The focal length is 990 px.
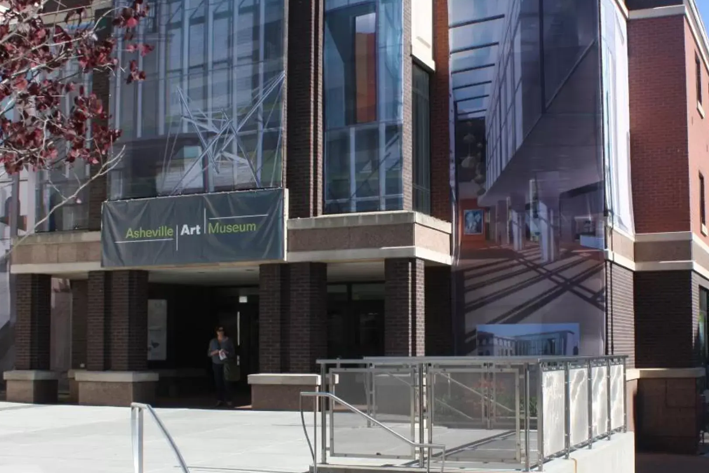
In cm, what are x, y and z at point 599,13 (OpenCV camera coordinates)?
(526, -479, 2113)

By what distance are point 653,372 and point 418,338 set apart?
20.9ft

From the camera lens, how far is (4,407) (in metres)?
21.4

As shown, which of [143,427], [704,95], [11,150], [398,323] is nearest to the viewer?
[11,150]

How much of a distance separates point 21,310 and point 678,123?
16305mm

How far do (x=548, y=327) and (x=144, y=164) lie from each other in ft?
31.4

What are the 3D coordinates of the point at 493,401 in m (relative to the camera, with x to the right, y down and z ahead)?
(1.57, 1.86, 10.95)

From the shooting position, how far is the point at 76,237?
23.0 m

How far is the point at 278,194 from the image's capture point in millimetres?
20623

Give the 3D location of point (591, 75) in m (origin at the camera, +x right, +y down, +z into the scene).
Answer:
(5.11, -3.46, 21.09)

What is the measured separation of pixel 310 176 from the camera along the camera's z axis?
20757 millimetres

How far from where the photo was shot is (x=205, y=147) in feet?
71.2

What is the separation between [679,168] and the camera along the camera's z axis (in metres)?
23.0

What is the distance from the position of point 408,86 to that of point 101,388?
959 cm

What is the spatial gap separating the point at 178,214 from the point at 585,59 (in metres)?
9.41

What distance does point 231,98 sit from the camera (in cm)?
2163

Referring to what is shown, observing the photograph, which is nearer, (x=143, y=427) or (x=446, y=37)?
(x=143, y=427)

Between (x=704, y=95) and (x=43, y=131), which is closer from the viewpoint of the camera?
(x=43, y=131)

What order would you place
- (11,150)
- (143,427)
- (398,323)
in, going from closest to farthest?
(11,150)
(143,427)
(398,323)

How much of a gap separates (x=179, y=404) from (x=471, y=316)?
721 centimetres

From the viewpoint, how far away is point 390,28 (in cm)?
2080

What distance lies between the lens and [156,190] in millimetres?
22113
